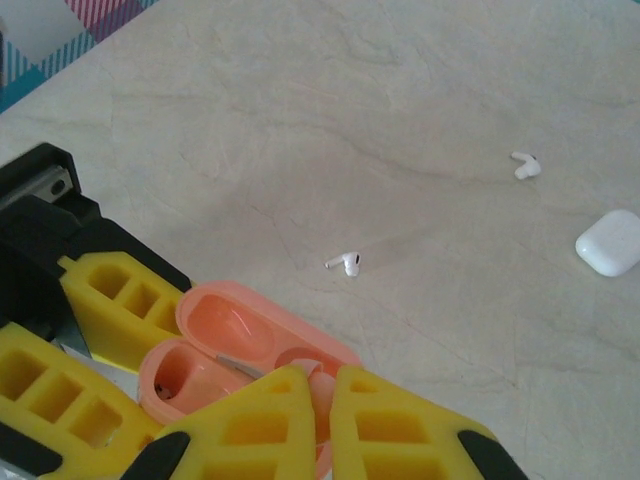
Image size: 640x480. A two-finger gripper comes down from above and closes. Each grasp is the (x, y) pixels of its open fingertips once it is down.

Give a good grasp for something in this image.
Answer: [[333, 270], [370, 259]]

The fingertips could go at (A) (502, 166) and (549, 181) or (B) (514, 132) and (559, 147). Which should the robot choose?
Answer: A

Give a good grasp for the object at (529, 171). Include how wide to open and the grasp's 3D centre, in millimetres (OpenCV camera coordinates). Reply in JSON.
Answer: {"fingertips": [[521, 197], [530, 140]], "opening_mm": 66, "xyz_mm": [207, -72, 383]}

